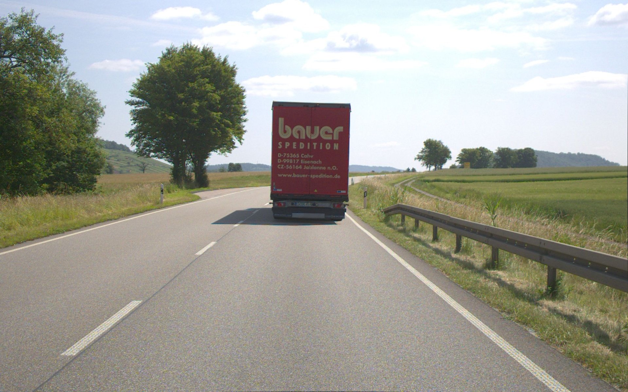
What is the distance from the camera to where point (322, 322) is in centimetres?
1166

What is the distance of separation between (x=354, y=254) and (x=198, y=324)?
10558 mm

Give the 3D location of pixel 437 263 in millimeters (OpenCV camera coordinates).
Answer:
(2237, 1271, 20028)

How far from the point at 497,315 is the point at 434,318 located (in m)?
0.81

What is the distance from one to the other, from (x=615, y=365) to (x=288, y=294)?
19.7 ft

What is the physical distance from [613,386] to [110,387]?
12.2ft

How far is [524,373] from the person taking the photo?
346 inches

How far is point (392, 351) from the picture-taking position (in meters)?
9.92

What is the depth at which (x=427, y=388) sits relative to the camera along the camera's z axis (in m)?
8.17

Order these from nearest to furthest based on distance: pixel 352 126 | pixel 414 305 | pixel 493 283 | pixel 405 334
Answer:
pixel 405 334 < pixel 414 305 < pixel 493 283 < pixel 352 126

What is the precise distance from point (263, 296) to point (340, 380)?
5851 millimetres

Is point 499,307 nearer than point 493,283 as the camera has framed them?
Yes

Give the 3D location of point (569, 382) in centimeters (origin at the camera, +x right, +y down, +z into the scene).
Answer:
(195, 143, 849)

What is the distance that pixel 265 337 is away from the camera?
1052 centimetres

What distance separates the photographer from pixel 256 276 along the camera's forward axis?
55.2ft

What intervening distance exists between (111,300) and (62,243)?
10.8 meters

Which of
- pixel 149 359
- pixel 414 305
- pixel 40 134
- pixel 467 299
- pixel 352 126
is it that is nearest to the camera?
pixel 149 359

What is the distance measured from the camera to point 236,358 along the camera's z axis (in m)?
9.40

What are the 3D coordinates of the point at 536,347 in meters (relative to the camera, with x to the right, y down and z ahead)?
(2.03, 1.39, 10.10)

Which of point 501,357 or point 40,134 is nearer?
point 501,357

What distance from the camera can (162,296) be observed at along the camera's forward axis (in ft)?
46.2

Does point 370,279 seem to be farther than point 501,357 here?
Yes

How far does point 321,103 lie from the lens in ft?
117
